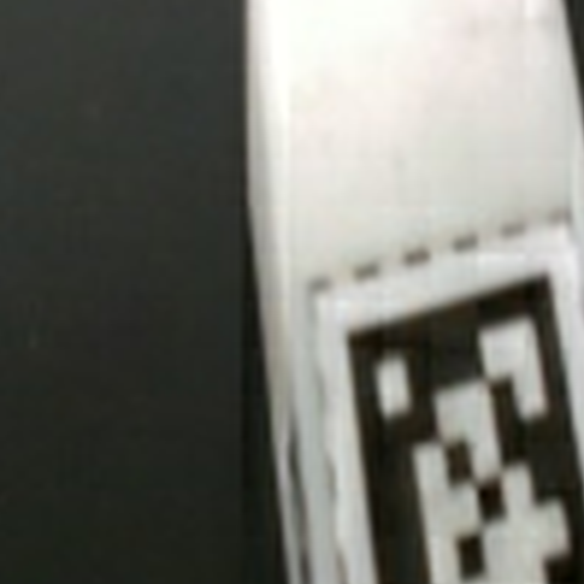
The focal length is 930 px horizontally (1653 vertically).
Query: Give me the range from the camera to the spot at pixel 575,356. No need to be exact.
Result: 8 centimeters
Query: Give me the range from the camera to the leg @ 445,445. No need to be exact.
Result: 8 centimeters
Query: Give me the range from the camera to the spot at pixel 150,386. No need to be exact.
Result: 11 centimeters
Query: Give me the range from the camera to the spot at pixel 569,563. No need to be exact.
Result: 8 centimeters
